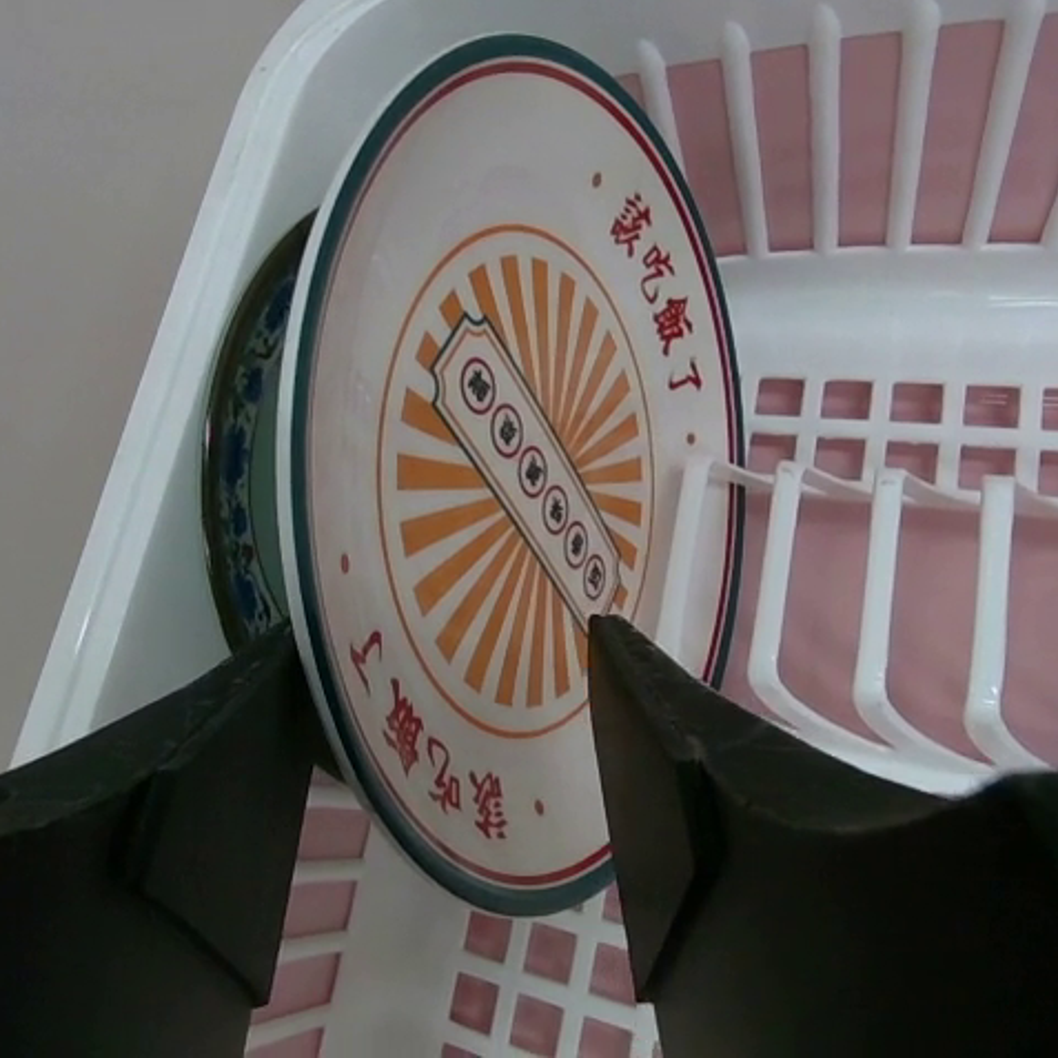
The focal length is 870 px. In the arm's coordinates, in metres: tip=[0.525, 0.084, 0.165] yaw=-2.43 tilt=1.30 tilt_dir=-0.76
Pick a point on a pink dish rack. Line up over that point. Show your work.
Pink dish rack: pixel (937, 180)
Where the gripper would land: (504, 670)
Gap right in the image: about 0.108 m
Gap up in the image: about 0.130 m
Image right, in the arm's axes = (cos(yaw), sin(yaw)) = (cos(-2.43), sin(-2.43)) = (-0.757, -0.653)
Image up, in the arm's axes = (-sin(yaw), cos(yaw)) = (0.653, -0.757)
Move = gap right * image right + gap up * image up = 0.108 * (-0.757, -0.653) + 0.130 * (0.653, -0.757) = (0.003, -0.169) m
Target = tip + move = (0.525, 0.084) + (0.003, -0.169) = (0.528, -0.085) m
Length of the move = sqrt(0.003^2 + (-0.169)^2) = 0.169 m
Lined up before the move (within 0.02 m)? 0.169 >= 0.02, so no
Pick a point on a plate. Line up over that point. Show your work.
Plate: pixel (509, 371)
Where the gripper would land: (504, 670)
Gap right in the image: about 0.008 m
Gap up in the image: about 0.059 m
Image right, in the arm's axes = (cos(yaw), sin(yaw)) = (cos(-2.43), sin(-2.43)) = (-0.757, -0.653)
Image up, in the arm's axes = (-sin(yaw), cos(yaw)) = (0.653, -0.757)
Move = gap right * image right + gap up * image up = 0.008 * (-0.757, -0.653) + 0.059 * (0.653, -0.757) = (0.032, -0.050) m
Target = tip + move = (0.525, 0.084) + (0.032, -0.050) = (0.557, 0.034) m
Length of the move = sqrt(0.032^2 + (-0.050)^2) = 0.059 m
Lined up before the move (within 0.02 m)? 0.059 >= 0.02, so no
